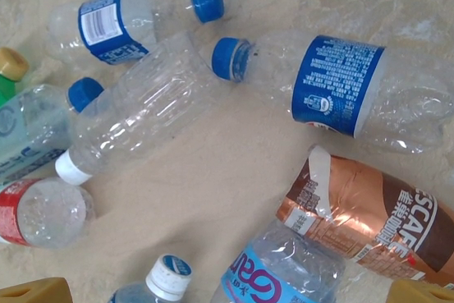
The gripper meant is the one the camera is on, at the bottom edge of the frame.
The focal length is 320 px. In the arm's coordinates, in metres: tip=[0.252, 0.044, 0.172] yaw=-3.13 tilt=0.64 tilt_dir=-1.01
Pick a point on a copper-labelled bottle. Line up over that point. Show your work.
Copper-labelled bottle: at (375, 220)
Where the gripper would land: (295, 244)
Error right in the picture ≈ 0.045 m
Error up in the picture ≈ 0.017 m
Picture right, in the arm's axes = (cos(yaw), sin(yaw)) = (cos(-3.13), sin(-3.13)) = (-1.000, -0.012)
Picture up, in the arm's axes = (-sin(yaw), cos(yaw)) = (0.012, -1.000)
Move = error right × picture right + error up × picture up = 0.045 × (-1.000, -0.012) + 0.017 × (0.012, -1.000) = (-0.045, -0.018) m
Goal = tip + move = (0.252, 0.044) + (-0.045, -0.018) = (0.207, 0.026) m
Length of the move = √((-0.045)² + (-0.018)²) = 0.048 m
Lined up before the move (within 0.02 m)? 0.048 ≥ 0.02, so no
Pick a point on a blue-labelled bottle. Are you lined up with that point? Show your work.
Blue-labelled bottle: at (270, 297)
Where the gripper would land: (295, 244)
Error right in the picture ≈ -0.015 m
Error up in the picture ≈ -0.033 m
Picture right, in the arm's axes = (cos(yaw), sin(yaw)) = (cos(-3.13), sin(-3.13)) = (-1.000, -0.012)
Picture up, in the arm's axes = (-sin(yaw), cos(yaw)) = (0.012, -1.000)
Move = error right × picture right + error up × picture up = -0.015 × (-1.000, -0.012) + (-0.033) × (0.012, -1.000) = (0.015, 0.033) m
Goal = tip + move = (0.252, 0.044) + (0.015, 0.033) = (0.267, 0.077) m
Length of the move = √(0.015² + 0.033²) = 0.036 m
Lined up (within 0.02 m)? 0.036 ≥ 0.02, so no
